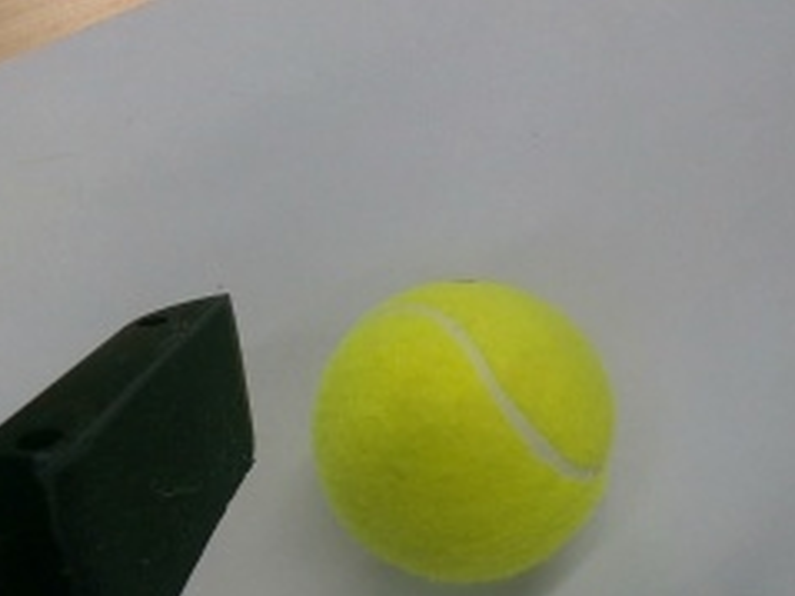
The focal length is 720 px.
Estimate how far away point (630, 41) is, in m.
0.252
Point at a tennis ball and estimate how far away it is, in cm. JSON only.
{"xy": [464, 434], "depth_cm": 13.1}
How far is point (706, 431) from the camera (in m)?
0.202
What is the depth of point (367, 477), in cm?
13.6
